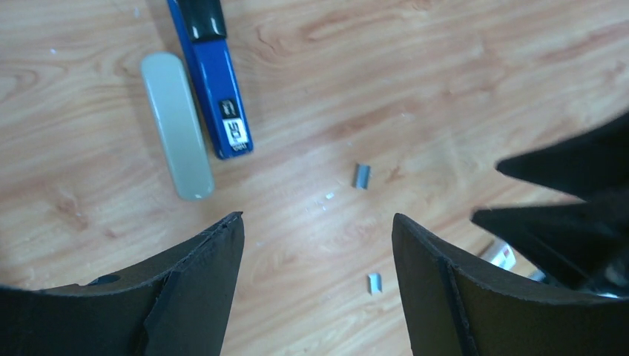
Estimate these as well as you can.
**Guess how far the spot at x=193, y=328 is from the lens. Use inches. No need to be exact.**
3

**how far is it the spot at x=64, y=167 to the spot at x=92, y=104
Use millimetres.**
51

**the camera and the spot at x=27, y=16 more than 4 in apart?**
Yes

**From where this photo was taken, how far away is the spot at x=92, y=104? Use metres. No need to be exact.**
0.24

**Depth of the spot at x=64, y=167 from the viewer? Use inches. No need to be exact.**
9

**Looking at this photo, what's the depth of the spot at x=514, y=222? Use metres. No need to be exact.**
0.22

